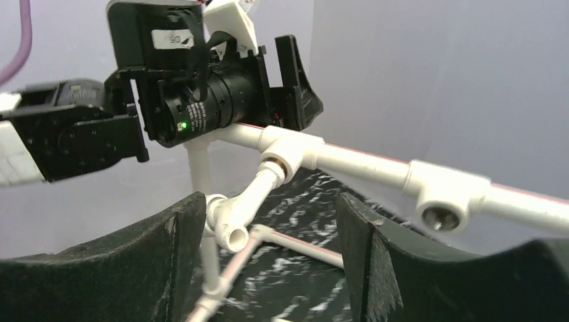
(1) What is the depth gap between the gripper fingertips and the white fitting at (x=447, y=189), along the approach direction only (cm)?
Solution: About 5.0 cm.
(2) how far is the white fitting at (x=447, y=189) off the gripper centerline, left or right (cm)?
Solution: 14.0 cm right.
